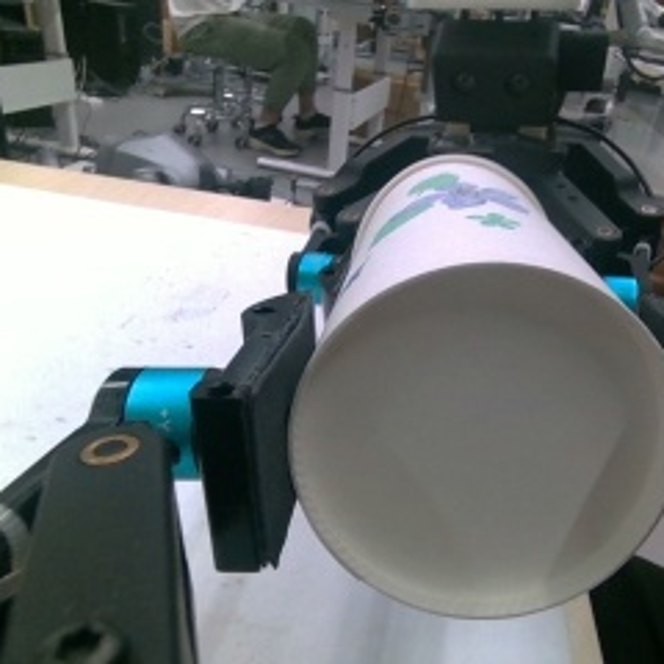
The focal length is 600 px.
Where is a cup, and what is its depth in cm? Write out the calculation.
Position in the image: (488, 410)
Endpoints: (317, 531), (607, 287)
Span in pixels = sqrt((607 - 317)**2 + (531 - 287)**2) = 379 px
Actual span ~ 5.1 cm
Depth = focal length * actual span / span in pixels = 600 * 5.1 / 379 = 8.1 cm
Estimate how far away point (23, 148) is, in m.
2.29
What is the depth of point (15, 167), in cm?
58.2
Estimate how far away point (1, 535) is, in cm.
6.2
